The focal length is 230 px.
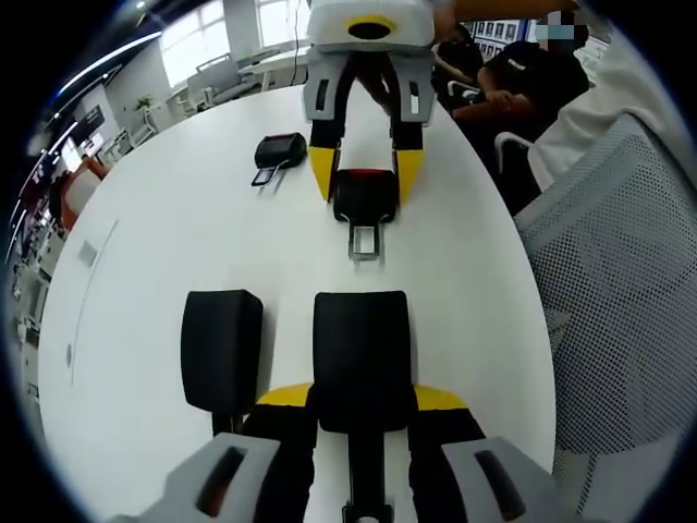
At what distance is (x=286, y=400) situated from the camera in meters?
0.087

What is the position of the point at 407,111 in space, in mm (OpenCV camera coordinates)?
(35, -121, 134)

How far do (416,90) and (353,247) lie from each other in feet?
0.428

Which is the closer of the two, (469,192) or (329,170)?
(329,170)

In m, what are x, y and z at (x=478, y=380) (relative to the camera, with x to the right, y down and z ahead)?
(0.074, 0.065, 0.120)

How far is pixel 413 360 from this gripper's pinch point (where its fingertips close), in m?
0.033

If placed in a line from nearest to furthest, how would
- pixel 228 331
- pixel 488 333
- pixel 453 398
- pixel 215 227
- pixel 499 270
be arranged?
pixel 453 398 < pixel 228 331 < pixel 488 333 < pixel 499 270 < pixel 215 227

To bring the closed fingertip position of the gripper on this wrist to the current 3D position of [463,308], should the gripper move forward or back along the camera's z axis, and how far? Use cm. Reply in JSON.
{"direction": "forward", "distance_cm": 2.8}

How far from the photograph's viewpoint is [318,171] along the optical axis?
0.166 meters

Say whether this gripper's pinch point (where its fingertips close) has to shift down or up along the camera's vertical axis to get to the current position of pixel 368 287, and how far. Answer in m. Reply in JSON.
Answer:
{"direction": "up", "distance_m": 0.052}

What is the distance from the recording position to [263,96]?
39.6 centimetres

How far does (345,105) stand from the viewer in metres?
0.146

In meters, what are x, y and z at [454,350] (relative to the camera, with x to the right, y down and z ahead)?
(0.060, 0.046, 0.131)

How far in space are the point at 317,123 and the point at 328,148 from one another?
2.3 cm

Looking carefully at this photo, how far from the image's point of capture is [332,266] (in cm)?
16.0

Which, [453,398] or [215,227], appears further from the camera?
[215,227]

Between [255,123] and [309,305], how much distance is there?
0.347 metres

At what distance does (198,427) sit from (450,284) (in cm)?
20.3

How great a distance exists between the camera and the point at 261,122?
29.5 cm

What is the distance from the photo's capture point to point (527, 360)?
12.3 cm

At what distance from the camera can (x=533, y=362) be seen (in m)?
0.122

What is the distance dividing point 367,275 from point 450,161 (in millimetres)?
178

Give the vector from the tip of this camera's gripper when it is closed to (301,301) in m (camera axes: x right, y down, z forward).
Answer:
(-0.042, -0.043, 0.032)

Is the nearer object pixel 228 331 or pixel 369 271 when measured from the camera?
pixel 228 331

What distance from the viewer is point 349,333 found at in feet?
0.354

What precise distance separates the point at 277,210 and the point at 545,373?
254 millimetres

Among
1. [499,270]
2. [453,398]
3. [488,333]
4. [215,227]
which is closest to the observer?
[453,398]
